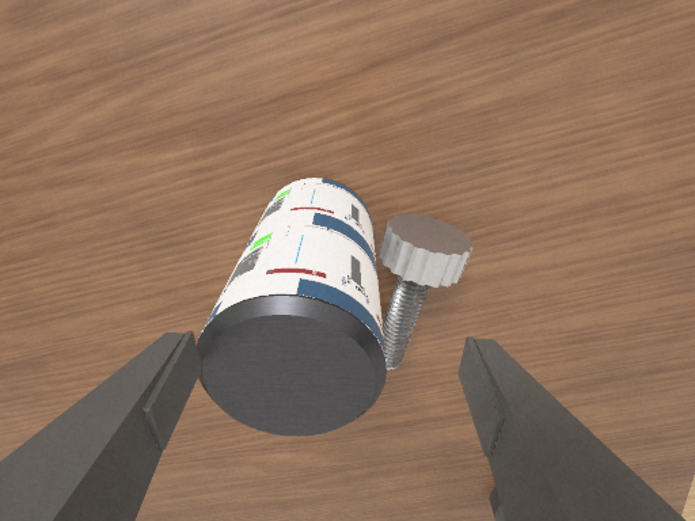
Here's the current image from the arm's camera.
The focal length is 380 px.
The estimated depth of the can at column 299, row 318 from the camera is 4.4 inches.
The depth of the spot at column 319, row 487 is 14.8 inches.
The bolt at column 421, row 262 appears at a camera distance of 7.5 inches.
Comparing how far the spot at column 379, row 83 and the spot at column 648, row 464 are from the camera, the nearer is the spot at column 379, row 83.
